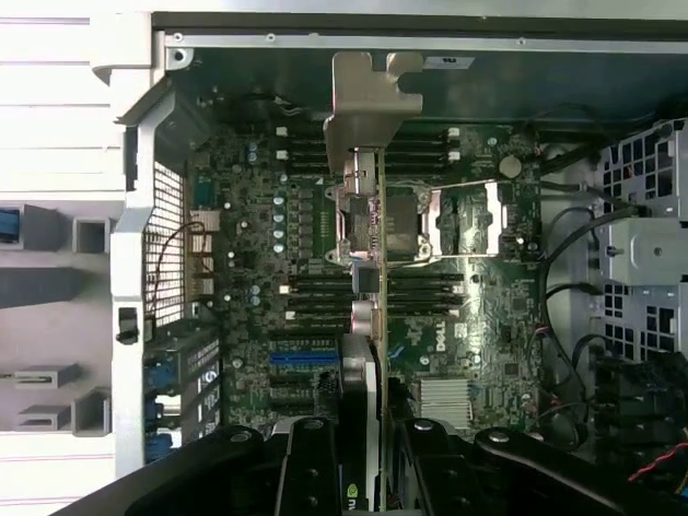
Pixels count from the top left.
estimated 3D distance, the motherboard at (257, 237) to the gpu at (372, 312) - 24.6 cm
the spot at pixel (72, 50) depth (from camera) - 39.2 cm
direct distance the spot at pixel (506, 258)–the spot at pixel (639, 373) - 13.3 cm
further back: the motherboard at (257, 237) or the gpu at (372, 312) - the motherboard
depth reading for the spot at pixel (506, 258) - 38.6 cm
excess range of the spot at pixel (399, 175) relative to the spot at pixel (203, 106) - 8.1 cm
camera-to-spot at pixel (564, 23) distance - 23.6 cm
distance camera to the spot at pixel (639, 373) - 30.1 cm
